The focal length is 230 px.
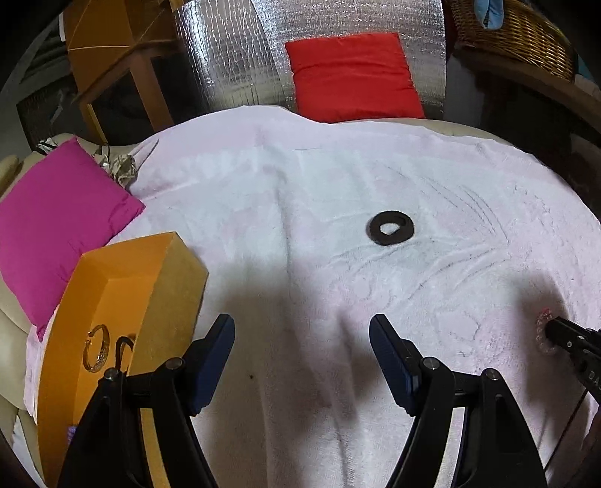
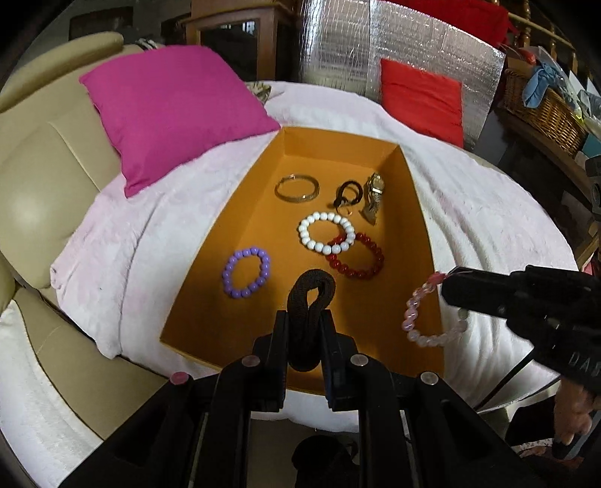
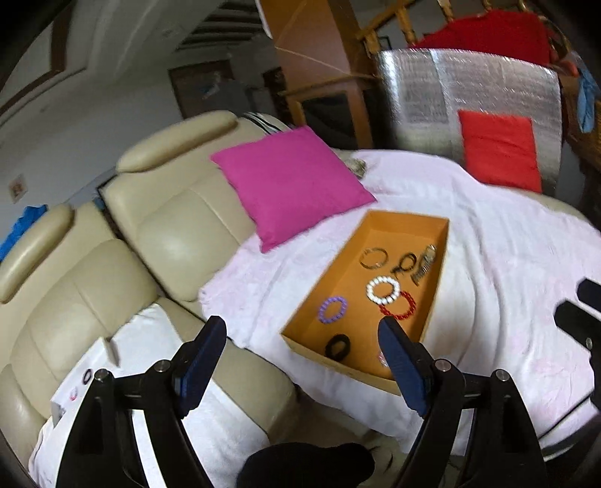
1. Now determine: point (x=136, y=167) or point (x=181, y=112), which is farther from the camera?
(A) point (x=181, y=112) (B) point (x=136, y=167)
A
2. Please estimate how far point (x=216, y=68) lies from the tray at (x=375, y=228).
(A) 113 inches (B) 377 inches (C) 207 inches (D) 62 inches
C
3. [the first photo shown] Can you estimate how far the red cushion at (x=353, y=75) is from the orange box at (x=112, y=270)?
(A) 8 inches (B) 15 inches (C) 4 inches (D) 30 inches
D
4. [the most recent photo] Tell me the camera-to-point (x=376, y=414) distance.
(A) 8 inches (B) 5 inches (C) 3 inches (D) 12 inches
D
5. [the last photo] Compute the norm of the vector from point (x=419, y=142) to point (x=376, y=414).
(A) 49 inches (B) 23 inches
A
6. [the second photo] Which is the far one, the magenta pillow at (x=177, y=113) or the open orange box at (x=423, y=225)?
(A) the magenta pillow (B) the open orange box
A
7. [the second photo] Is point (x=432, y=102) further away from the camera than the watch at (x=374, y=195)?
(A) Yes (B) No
A
